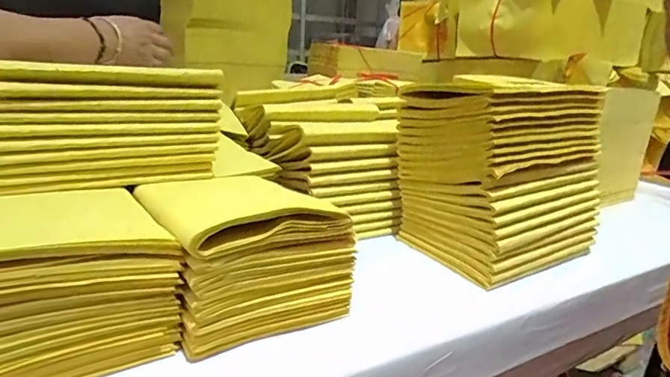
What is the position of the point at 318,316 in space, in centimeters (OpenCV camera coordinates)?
(-1.1, 8.9, 30.9)

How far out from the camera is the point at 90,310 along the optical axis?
23.4cm

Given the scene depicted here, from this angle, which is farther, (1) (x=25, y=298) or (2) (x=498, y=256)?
(2) (x=498, y=256)

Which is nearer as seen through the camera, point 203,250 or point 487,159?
point 203,250

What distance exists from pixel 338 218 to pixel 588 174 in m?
0.29

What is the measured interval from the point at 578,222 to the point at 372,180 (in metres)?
0.20

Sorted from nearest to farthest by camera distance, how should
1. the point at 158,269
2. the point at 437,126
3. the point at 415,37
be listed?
the point at 158,269, the point at 437,126, the point at 415,37

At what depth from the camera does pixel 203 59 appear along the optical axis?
911 mm

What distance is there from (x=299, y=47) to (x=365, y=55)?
559mm

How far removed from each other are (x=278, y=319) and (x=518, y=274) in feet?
0.73

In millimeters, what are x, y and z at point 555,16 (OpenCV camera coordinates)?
(524, -409, 1057)

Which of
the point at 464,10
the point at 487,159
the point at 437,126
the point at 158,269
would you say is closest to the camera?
the point at 158,269

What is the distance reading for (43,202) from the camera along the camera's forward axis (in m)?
0.34

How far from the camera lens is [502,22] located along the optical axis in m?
1.10

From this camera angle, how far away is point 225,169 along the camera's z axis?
1.342 feet

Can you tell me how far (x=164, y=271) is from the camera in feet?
0.83

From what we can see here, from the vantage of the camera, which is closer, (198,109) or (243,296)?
(243,296)

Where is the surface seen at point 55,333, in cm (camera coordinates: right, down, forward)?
(-14.2, 7.4, 22.7)

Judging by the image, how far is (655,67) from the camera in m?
1.31

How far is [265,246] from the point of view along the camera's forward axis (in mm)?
271

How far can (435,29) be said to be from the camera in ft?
4.48

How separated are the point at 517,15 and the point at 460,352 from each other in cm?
97.5

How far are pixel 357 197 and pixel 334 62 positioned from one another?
27.29 inches
